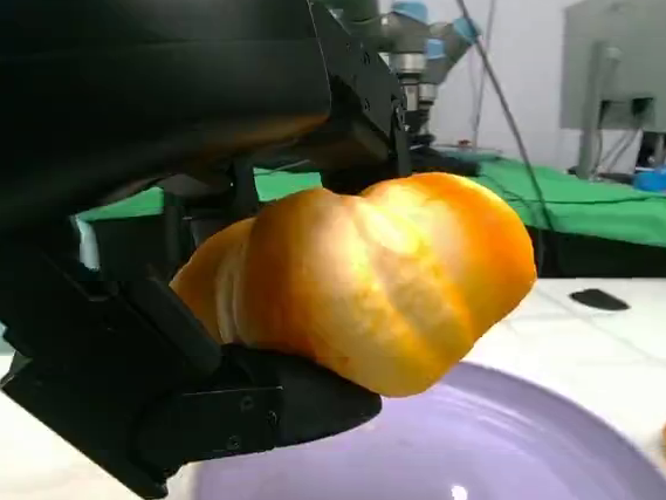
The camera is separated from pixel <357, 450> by 24 cm.
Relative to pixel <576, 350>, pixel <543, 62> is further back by 123 cm.
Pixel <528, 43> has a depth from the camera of 159 cm.
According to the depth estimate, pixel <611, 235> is 55 cm from the camera.
